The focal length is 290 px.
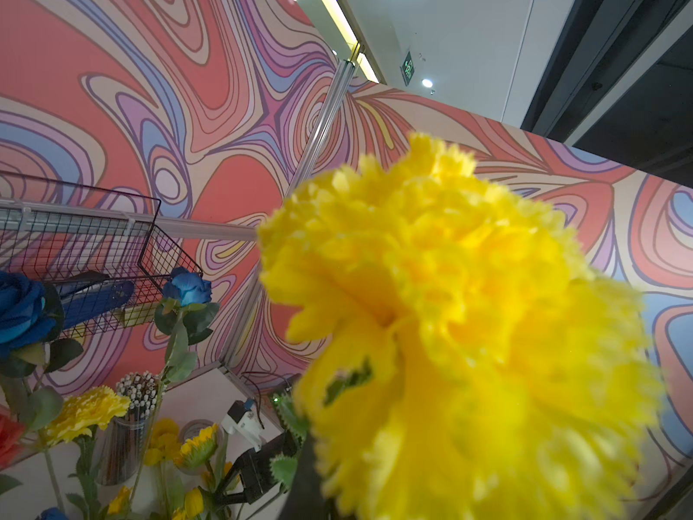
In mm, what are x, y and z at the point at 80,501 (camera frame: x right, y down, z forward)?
(-288, 243, 298)

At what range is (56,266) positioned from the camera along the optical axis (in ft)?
1.440

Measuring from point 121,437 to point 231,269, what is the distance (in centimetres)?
42.5

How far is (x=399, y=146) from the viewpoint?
77.4cm

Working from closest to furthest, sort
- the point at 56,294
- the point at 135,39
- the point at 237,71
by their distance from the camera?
the point at 56,294 → the point at 135,39 → the point at 237,71

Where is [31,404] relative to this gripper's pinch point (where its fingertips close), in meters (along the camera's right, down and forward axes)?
(-0.280, 0.074, 0.151)

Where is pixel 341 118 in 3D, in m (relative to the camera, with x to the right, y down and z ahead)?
(-0.016, -0.383, 0.836)

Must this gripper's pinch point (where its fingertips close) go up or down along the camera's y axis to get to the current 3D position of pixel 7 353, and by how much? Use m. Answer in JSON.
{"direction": "down", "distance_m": 0.023}

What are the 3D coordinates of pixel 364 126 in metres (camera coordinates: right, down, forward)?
(0.049, -0.349, 0.809)

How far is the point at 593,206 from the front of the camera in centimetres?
62.6

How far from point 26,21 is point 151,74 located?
150 mm

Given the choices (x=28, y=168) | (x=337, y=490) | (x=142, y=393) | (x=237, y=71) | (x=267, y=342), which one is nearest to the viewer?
(x=337, y=490)

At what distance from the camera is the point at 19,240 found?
377 mm

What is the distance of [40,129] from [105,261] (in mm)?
209

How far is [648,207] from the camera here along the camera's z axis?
1.954 ft

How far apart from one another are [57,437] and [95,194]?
35.7 centimetres

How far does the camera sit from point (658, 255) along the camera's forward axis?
59.5 cm

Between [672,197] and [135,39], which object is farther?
[672,197]

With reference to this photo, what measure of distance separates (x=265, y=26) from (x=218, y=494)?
853 mm

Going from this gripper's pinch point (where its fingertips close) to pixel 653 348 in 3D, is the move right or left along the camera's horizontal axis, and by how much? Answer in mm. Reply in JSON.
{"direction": "right", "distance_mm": 595}

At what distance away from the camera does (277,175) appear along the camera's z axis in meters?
0.812

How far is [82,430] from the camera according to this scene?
0.901 ft

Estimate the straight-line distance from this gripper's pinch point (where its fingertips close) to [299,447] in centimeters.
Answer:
40.6

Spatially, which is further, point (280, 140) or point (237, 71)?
point (280, 140)

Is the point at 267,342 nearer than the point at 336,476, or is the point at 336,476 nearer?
the point at 336,476

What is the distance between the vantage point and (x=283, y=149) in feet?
2.578

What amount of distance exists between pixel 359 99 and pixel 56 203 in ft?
2.331
